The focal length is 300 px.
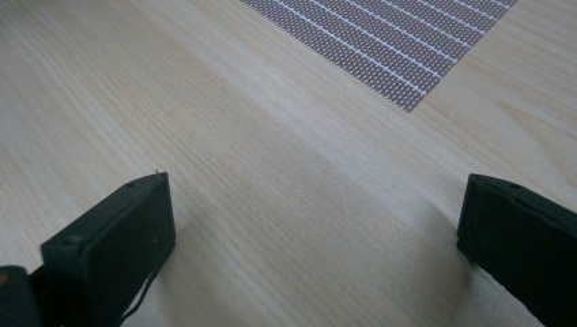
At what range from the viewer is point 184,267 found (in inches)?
3.74

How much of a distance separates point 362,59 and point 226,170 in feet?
0.26

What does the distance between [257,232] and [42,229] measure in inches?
2.92

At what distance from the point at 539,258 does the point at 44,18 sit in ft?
0.70

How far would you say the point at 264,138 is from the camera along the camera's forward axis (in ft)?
0.38

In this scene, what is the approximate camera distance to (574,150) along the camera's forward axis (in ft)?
0.37

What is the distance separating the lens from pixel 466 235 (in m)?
0.08

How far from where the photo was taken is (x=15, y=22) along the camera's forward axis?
146mm

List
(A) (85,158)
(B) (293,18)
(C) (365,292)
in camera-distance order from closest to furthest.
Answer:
1. (C) (365,292)
2. (A) (85,158)
3. (B) (293,18)

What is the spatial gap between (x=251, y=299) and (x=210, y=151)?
2.14 inches

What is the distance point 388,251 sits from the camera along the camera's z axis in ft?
0.32

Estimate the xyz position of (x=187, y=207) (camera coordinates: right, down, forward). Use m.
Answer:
(-0.035, 0.016, 0.104)

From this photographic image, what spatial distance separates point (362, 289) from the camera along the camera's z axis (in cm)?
9.1

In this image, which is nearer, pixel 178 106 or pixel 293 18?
pixel 178 106

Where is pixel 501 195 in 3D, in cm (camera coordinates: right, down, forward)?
(4.9, 0.7, 6.8)

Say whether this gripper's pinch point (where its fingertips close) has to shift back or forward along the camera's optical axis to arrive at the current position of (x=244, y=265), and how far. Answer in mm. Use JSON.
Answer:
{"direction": "back", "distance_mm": 17}

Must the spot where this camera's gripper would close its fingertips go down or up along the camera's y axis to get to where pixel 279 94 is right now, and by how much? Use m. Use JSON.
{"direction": "up", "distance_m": 0.035}

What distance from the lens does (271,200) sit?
104 mm

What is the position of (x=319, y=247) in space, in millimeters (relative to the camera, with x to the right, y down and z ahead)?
(10, 28, 97)

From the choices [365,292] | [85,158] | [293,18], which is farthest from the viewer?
[293,18]

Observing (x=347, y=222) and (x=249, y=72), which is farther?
(x=249, y=72)

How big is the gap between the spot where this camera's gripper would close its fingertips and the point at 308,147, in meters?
0.01

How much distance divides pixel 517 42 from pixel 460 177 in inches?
3.20

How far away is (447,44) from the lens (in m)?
0.14

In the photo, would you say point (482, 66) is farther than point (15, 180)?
Yes

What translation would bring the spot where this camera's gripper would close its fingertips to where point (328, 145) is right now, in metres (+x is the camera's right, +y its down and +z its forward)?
(0.007, -0.013, 0.002)

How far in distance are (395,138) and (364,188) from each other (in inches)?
1.00
